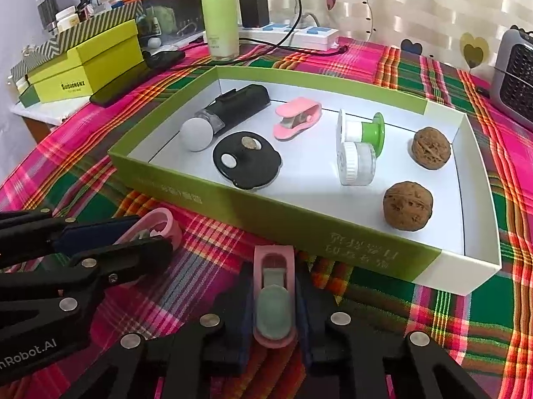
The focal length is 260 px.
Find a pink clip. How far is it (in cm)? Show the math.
Position in the image: (302, 113)
Opposite edges: (287, 102), (303, 130)
Span in pixels = √((303 − 287)² + (130 − 102)²) = 32 px
Actual span ≈ 2.5 cm
Distance = focal length × actual span / span in pixels = 260 × 2.5 / 32 = 20.3 cm
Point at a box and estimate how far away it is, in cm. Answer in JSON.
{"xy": [442, 261], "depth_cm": 9.7}
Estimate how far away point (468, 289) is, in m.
0.103
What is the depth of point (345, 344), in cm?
6.9
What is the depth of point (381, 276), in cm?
12.4
